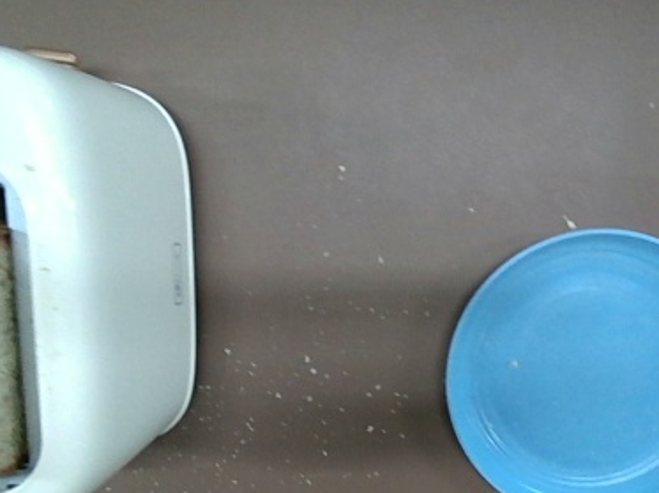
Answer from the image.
Looking through the camera, the spot at (495, 359) is about 445 millimetres away.
The spot at (212, 446) appears at a camera distance of 479 millimetres.
Ranking the toaster located at (110, 283) and the blue plate located at (598, 373) by depth, the farther comes out as the blue plate.
The 3D distance between the blue plate located at (598, 373) and the toaster located at (110, 283) comes to 309 millimetres.
The distance between the lens and the spot at (380, 186) is 455 millimetres.
Between the spot at (495, 359) and the spot at (329, 64), the distance is 221 millimetres.
The spot at (329, 64) sits 453 millimetres from the camera.
